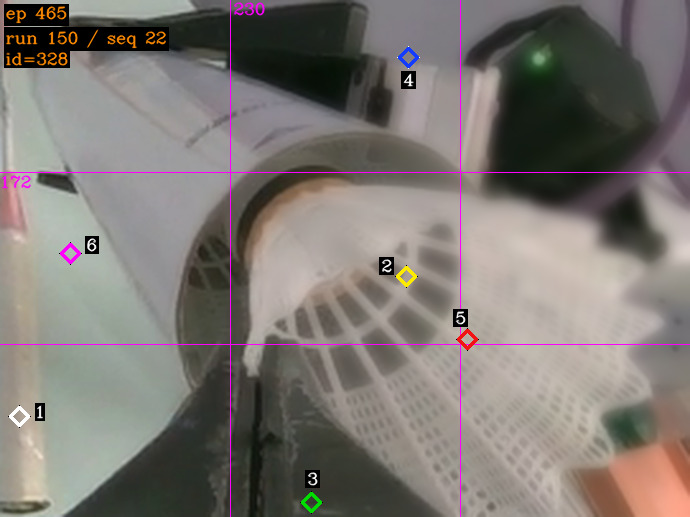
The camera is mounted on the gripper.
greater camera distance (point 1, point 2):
point 1
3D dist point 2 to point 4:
29.6 inches
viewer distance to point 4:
35.6 inches
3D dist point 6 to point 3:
23.1 inches
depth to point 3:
3.3 inches
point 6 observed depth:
25.3 inches
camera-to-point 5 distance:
6.7 inches
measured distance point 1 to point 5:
16.8 inches
